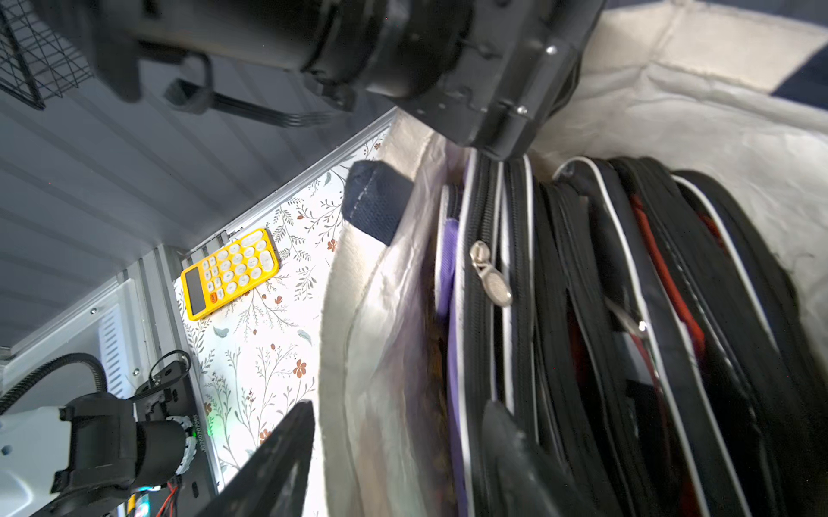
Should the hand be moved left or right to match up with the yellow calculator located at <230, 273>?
left
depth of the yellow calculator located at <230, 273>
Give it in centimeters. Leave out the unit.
42.5
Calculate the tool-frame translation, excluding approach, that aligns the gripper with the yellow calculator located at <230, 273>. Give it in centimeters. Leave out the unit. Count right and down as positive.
-25.4, 12.6
